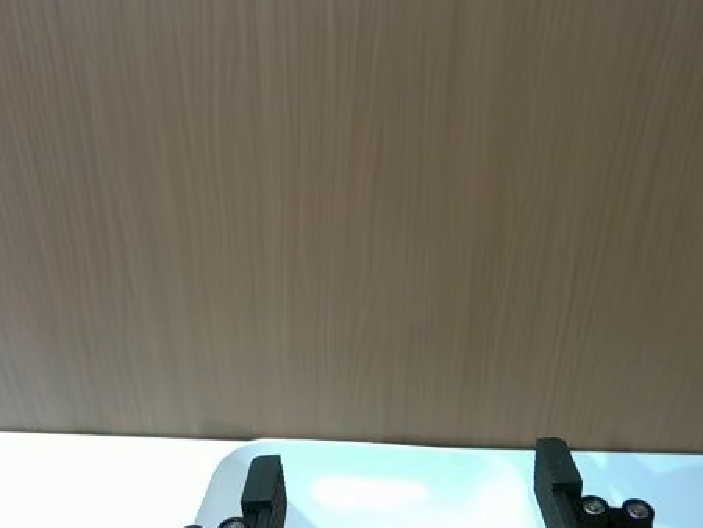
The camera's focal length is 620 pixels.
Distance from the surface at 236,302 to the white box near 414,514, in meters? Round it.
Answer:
They're about 0.21m apart.
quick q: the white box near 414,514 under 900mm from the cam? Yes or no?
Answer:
yes
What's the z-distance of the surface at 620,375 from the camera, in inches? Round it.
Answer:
Roughly 20in from the viewpoint.
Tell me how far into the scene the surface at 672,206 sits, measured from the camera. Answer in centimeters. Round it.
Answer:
Estimated at 44cm.
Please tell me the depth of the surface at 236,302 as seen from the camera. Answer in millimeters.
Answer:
The surface at 236,302 sits about 498mm away.
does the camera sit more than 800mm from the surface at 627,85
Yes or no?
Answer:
no
